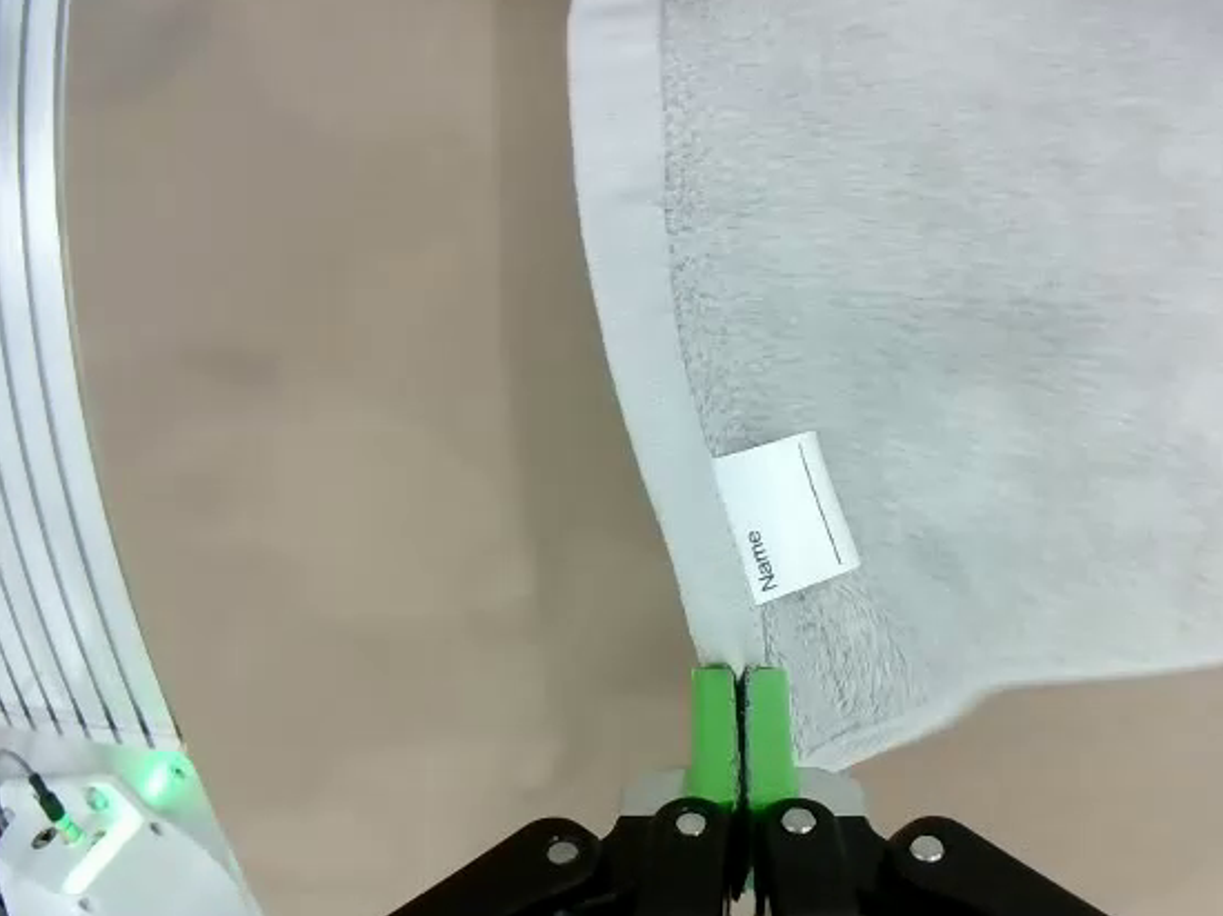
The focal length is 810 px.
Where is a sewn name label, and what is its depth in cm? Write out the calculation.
Pixel: (788, 548)
Edges: (763, 445), (808, 587)
Apparent size = √((808 - 763)² + (587 - 445)²) = 149 px
Actual size ≈ 3.5 cm
Depth = focal length · actual size / apparent size = 810 · 3.5 / 149 = 19.0 cm
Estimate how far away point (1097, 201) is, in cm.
16.6
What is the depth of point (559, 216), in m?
0.168
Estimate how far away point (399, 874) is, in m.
0.245
